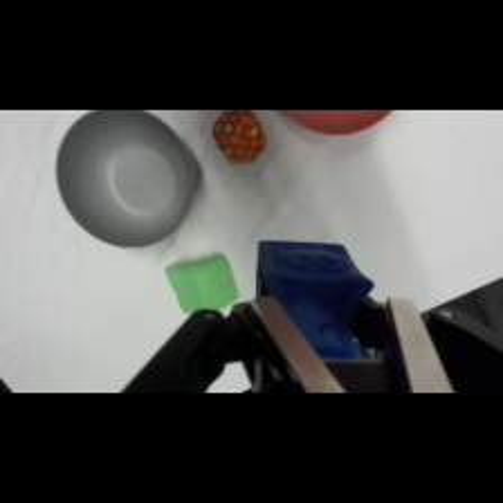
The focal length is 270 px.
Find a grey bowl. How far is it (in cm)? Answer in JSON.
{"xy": [124, 176], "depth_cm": 39.8}
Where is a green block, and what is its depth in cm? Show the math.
Position in the image: (207, 284)
Edges: (176, 293), (233, 278)
Size in pixels = sqrt((233 - 176)^2 + (293 - 278)^2) = 59 px
Real size: about 9.0 cm
Depth = focal length * real size / size in pixels = 270 * 9.0 / 59 = 41.2 cm
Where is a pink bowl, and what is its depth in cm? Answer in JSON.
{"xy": [319, 122], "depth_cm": 36.4}
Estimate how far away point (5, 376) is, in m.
0.49
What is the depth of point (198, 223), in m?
0.42
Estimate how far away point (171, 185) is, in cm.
40.2
